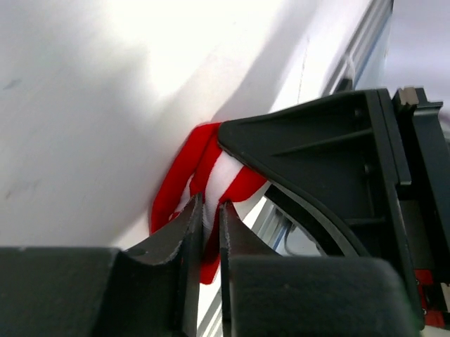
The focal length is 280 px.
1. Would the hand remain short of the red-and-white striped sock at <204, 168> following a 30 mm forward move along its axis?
no
